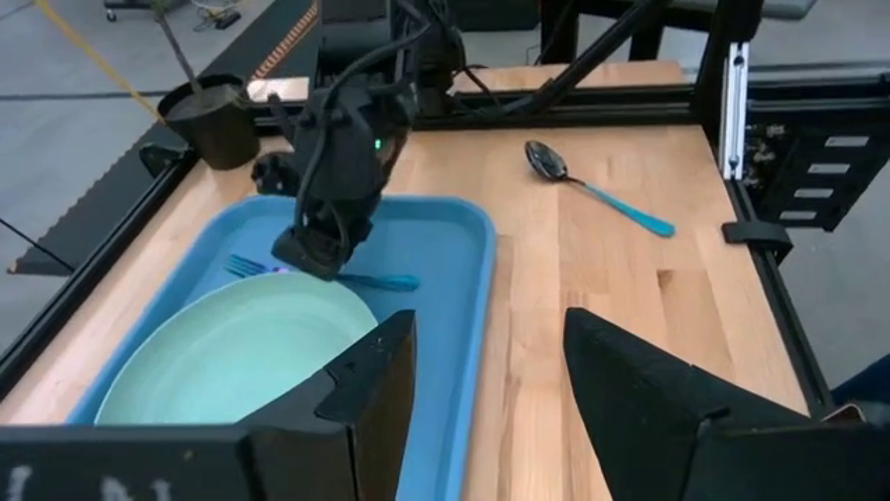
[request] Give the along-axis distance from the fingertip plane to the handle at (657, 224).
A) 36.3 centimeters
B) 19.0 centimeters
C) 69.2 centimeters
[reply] A
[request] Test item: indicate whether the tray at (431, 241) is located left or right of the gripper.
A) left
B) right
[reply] A
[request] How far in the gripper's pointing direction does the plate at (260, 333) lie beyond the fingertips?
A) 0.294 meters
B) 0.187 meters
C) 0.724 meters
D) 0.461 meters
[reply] A
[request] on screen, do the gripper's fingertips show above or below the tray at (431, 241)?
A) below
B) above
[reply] A
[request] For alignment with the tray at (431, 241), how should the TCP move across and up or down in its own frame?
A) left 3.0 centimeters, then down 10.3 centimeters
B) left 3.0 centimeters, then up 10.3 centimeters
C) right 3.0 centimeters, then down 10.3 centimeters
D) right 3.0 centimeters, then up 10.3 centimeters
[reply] A
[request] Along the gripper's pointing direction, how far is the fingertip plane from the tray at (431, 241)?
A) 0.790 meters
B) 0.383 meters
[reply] B
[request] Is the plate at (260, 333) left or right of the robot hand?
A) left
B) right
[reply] A
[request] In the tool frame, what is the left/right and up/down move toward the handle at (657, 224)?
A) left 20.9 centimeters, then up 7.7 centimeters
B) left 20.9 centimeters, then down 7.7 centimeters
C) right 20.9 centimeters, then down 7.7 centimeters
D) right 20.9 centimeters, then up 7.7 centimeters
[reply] C
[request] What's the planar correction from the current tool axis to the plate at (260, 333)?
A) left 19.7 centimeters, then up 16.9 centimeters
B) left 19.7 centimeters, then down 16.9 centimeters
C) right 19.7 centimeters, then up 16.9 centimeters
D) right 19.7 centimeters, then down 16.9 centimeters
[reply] B
